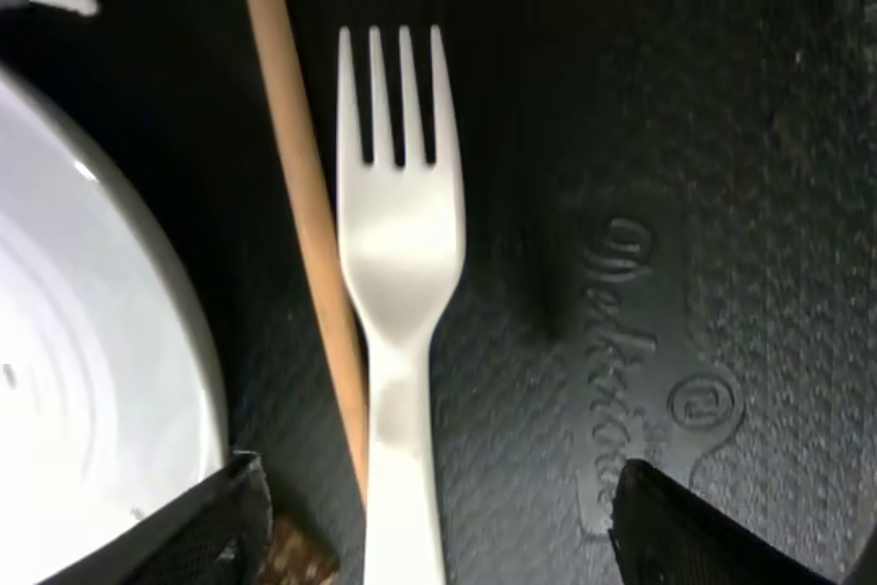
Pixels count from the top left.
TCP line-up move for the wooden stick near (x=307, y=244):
Left 3 centimetres, then up 3 centimetres
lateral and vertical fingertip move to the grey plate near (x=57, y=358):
Left 9 centimetres, then up 0 centimetres
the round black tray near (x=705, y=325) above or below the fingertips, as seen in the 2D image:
Above
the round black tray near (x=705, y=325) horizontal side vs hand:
Right
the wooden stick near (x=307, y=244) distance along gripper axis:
3 centimetres
